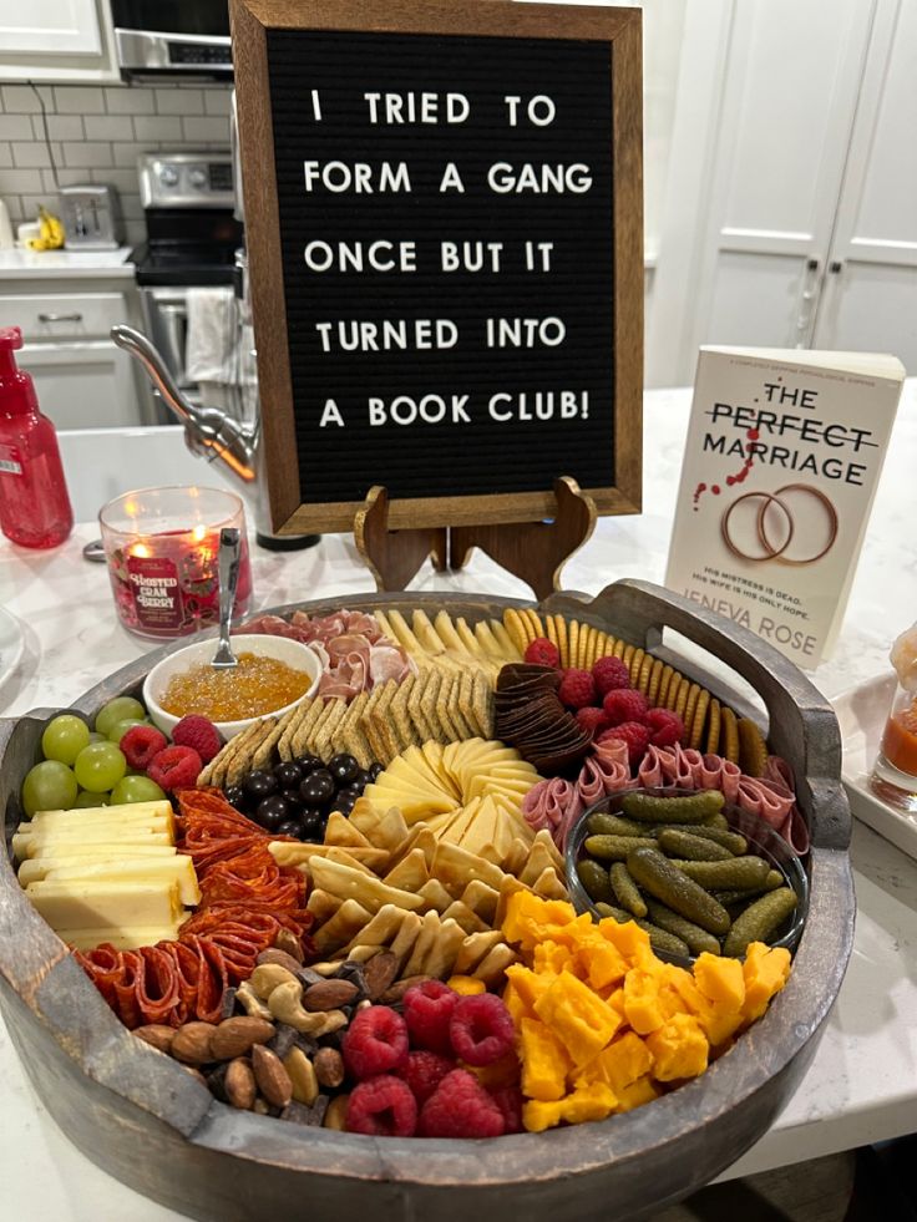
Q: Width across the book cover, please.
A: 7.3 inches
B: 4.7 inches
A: B
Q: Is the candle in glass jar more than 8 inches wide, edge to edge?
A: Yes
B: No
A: B
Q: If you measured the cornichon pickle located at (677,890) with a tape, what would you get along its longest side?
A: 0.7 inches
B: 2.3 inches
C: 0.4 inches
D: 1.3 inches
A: B
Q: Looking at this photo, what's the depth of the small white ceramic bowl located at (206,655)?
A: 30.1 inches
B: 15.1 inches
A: A
